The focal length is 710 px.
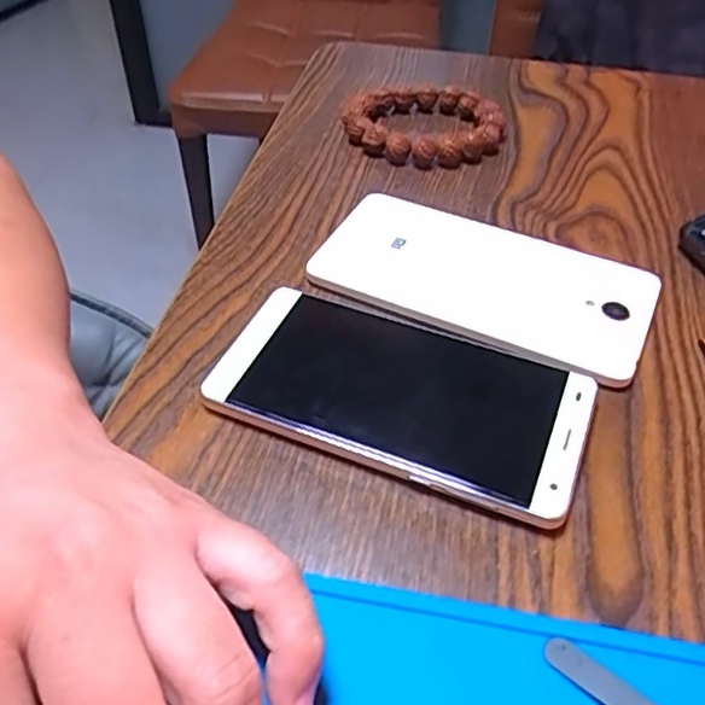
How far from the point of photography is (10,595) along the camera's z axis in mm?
156

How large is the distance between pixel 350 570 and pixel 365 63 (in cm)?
38.8

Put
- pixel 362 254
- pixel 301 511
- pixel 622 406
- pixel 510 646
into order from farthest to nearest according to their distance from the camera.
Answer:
pixel 362 254 → pixel 622 406 → pixel 301 511 → pixel 510 646

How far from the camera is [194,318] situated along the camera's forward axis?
1.039ft

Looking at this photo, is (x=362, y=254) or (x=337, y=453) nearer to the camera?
(x=337, y=453)

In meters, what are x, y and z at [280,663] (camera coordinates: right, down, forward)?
(-0.018, 0.080, 0.183)

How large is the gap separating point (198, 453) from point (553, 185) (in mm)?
250

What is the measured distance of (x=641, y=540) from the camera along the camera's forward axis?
0.244 meters

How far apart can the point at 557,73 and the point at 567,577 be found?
0.372m

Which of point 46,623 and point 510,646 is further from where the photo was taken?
point 510,646

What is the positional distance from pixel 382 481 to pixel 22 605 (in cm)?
13.2

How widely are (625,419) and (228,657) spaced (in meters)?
0.184

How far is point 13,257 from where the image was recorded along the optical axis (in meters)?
0.322

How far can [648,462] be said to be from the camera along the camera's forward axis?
266mm

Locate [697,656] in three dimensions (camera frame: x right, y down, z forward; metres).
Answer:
(0.104, 0.091, 0.214)

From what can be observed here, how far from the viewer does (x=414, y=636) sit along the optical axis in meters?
0.219

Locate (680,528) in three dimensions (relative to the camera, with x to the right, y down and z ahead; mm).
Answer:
(114, 61, 248)

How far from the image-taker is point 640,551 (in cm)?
24.1

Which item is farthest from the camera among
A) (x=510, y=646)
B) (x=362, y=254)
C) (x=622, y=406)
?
(x=362, y=254)

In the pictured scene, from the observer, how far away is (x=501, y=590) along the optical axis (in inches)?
9.06

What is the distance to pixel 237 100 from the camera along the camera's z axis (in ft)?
3.745

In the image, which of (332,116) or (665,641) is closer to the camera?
(665,641)

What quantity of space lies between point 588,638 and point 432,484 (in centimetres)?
6.9
